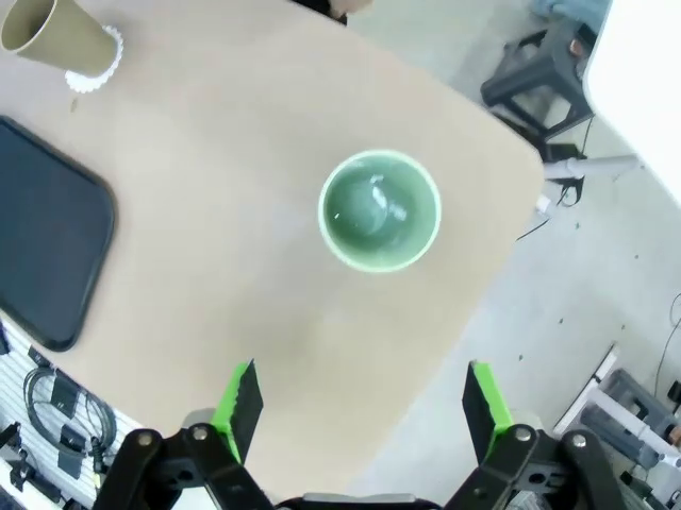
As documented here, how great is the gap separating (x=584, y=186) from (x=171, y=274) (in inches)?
60.79

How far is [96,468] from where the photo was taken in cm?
59.6

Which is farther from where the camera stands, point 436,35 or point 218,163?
point 436,35

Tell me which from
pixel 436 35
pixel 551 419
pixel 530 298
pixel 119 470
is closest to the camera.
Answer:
pixel 119 470

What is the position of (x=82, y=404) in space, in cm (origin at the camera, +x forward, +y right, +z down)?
(60.6, -52.1, 27.4)

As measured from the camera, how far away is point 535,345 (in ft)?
4.693

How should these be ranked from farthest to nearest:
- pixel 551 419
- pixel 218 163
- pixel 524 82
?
pixel 551 419
pixel 524 82
pixel 218 163

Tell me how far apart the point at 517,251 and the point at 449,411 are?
0.696 meters

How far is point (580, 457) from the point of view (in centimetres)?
7.6

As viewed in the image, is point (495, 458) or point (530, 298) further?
point (530, 298)

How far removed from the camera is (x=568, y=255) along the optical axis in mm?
1373

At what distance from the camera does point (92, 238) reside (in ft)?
1.358

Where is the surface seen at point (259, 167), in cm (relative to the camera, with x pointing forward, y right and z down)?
(41.4, -9.4, -11.3)

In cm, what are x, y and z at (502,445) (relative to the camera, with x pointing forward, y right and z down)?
(8.6, 4.2, 4.7)

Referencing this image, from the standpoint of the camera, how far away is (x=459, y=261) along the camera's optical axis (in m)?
0.443

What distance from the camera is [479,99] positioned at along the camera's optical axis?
1269 millimetres

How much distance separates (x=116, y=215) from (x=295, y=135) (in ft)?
0.794

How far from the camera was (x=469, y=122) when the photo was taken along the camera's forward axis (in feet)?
1.363

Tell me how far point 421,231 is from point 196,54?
341mm

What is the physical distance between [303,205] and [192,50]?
0.241 metres

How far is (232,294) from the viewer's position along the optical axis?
43.8 centimetres

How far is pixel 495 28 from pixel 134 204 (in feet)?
4.791
